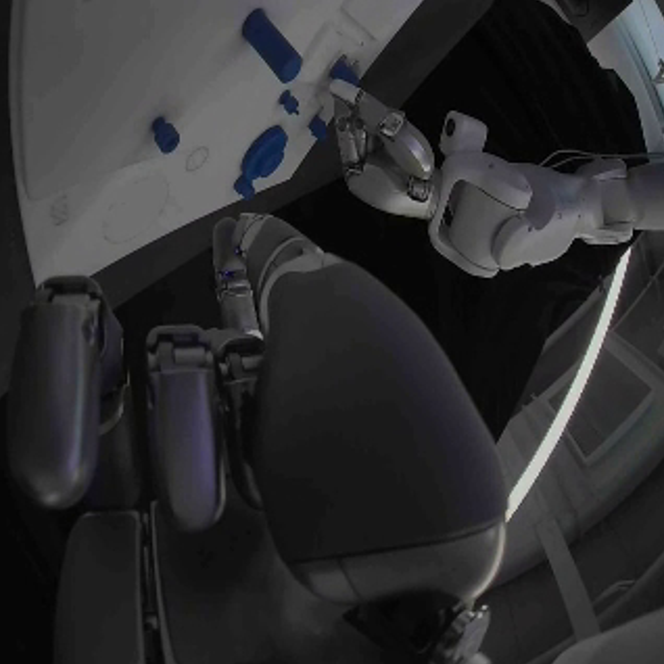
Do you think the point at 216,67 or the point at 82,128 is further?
the point at 216,67

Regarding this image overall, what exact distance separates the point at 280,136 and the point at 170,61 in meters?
0.186

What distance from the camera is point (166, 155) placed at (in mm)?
162

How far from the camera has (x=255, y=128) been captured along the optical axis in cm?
23.6

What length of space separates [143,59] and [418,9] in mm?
361

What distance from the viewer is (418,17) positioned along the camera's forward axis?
28.3cm

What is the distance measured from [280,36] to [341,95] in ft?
0.515

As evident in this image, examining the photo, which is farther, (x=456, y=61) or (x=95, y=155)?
(x=456, y=61)

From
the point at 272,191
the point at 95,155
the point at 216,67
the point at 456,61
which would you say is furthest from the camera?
the point at 456,61

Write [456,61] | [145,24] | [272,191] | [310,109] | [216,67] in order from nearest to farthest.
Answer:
[145,24], [216,67], [310,109], [272,191], [456,61]

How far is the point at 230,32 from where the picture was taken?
0.357 ft

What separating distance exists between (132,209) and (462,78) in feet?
4.153

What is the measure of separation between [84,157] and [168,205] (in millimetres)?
126

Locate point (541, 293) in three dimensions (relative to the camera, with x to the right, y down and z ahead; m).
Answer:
(0.958, -0.118, 1.087)

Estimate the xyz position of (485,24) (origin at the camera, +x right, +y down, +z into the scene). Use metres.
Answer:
(0.783, -1.130, 0.907)

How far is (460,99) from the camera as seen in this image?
2.970 ft

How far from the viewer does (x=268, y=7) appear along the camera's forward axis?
4.42 inches

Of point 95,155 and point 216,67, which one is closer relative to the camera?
point 95,155

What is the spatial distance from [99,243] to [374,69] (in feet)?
1.296

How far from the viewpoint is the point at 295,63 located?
0.118 metres

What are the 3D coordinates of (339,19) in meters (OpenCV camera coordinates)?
(0.014, -0.213, 0.181)

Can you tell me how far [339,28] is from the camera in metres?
0.189

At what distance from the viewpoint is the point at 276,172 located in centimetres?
37.0
